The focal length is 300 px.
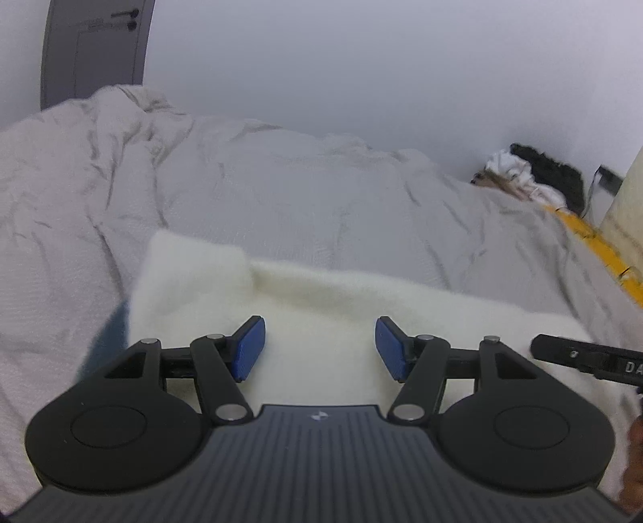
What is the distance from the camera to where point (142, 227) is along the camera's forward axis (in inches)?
11.62

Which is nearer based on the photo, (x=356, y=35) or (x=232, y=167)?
(x=232, y=167)

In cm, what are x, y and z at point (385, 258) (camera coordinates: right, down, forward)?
(8.3, 0.5, 38.8)

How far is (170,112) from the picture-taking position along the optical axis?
2.290 feet

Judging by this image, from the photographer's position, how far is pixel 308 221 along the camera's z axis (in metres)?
0.415

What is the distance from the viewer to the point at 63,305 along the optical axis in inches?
8.09

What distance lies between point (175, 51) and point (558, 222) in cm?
161.1

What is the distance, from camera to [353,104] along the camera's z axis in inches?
44.18

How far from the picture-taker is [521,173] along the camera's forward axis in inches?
40.29

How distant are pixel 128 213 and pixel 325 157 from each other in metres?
0.413

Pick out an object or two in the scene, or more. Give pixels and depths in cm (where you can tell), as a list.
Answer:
- white fleece garment (329,306)
- grey bedspread (281,192): 46.0 cm

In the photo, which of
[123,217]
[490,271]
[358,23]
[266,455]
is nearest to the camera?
[266,455]

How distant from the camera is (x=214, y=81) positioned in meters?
1.118

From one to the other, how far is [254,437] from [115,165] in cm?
51.4

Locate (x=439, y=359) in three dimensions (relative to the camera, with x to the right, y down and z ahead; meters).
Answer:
(0.037, 0.033, 0.087)

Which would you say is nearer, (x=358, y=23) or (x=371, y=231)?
(x=371, y=231)

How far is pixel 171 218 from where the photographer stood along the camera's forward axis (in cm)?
34.8

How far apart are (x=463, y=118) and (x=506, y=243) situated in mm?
811
